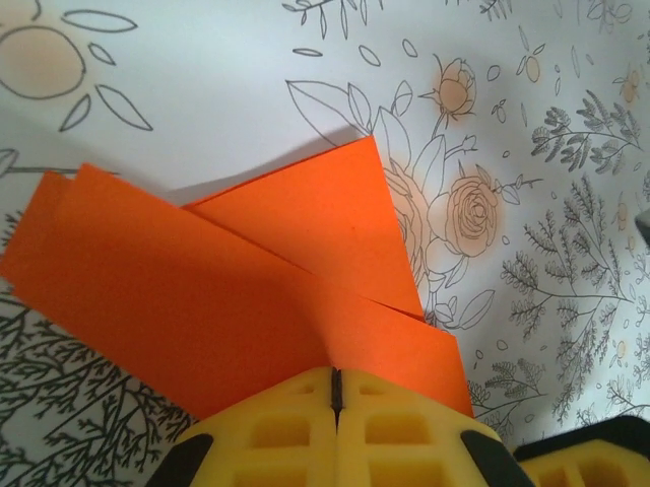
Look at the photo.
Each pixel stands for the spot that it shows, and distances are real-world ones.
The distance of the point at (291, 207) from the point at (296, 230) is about 0.5 cm.
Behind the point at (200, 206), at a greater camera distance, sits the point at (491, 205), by 5.6 cm.
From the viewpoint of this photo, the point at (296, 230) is 8.6 cm away.
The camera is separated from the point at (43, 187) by 6.3 cm.
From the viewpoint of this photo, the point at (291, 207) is 8.5 cm away.
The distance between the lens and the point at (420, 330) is 10.6 cm.
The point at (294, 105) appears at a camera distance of 9.0 cm.
